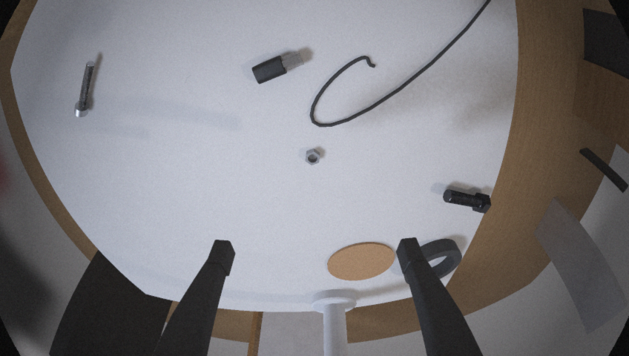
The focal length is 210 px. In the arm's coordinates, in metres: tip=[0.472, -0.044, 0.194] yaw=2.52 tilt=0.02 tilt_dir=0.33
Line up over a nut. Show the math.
Nut: at (314, 160)
Where the gripper would land: (315, 152)
Error right in the picture ≈ -0.002 m
Error up in the picture ≈ -0.006 m
Picture right, in the arm's axes = (cos(yaw), sin(yaw)) = (cos(2.52), sin(2.52)) = (-0.813, 0.582)
Picture up, in the arm's axes = (-sin(yaw), cos(yaw)) = (-0.582, -0.813)
Move = error right × picture right + error up × picture up = -0.002 × (-0.813, 0.582) + (-0.006) × (-0.582, -0.813) = (0.005, 0.004) m
Goal = tip + move = (0.472, -0.044) + (0.005, 0.004) = (0.477, -0.040) m
Distance to move = √(0.005² + 0.004²) = 0.006 m
Lined up to begin with (within 0.02 m)? 0.006 < 0.02, so yes
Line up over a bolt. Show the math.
Bolt: at (468, 200)
Where the gripper would land: (315, 152)
Error right in the picture ≈ 0.184 m
Error up in the picture ≈ -0.051 m
Picture right, in the arm's axes = (cos(yaw), sin(yaw)) = (cos(2.52), sin(2.52)) = (-0.813, 0.582)
Picture up, in the arm's axes = (-sin(yaw), cos(yaw)) = (-0.582, -0.813)
Move = error right × picture right + error up × picture up = 0.184 × (-0.813, 0.582) + (-0.051) × (-0.582, -0.813) = (-0.120, 0.149) m
Goal = tip + move = (0.472, -0.044) + (-0.120, 0.149) = (0.352, 0.105) m
Distance to move = √((-0.120)² + 0.149²) = 0.191 m
Lined up to begin with (within 0.02 m)? 0.191 ≥ 0.02, so no
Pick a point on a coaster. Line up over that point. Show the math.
Coaster: at (360, 261)
Where the gripper would land: (315, 152)
Error right in the picture ≈ 0.065 m
Error up in the picture ≈ -0.177 m
Picture right, in the arm's axes = (cos(yaw), sin(yaw)) = (cos(2.52), sin(2.52)) = (-0.813, 0.582)
Picture up, in the arm's axes = (-sin(yaw), cos(yaw)) = (-0.582, -0.813)
Move = error right × picture right + error up × picture up = 0.065 × (-0.813, 0.582) + (-0.177) × (-0.582, -0.813) = (0.050, 0.182) m
Goal = tip + move = (0.472, -0.044) + (0.050, 0.182) = (0.522, 0.138) m
Distance to move = √(0.050² + 0.182²) = 0.189 m
Lined up to begin with (within 0.02 m)? 0.189 ≥ 0.02, so no
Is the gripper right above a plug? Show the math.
Plug: at (277, 67)
Where the gripper would land: (315, 152)
Error right in the picture ≈ -0.028 m
Error up in the picture ≈ 0.081 m
Picture right, in the arm's axes = (cos(yaw), sin(yaw)) = (cos(2.52), sin(2.52)) = (-0.813, 0.582)
Picture up, in the arm's axes = (-sin(yaw), cos(yaw)) = (-0.582, -0.813)
Move = error right × picture right + error up × picture up = -0.028 × (-0.813, 0.582) + 0.081 × (-0.582, -0.813) = (-0.024, -0.082) m
Goal = tip + move = (0.472, -0.044) + (-0.024, -0.082) = (0.448, -0.126) m
Distance to move = √((-0.024)² + (-0.082)²) = 0.085 m
Lined up (within 0.02 m)? 0.085 ≥ 0.02, so no
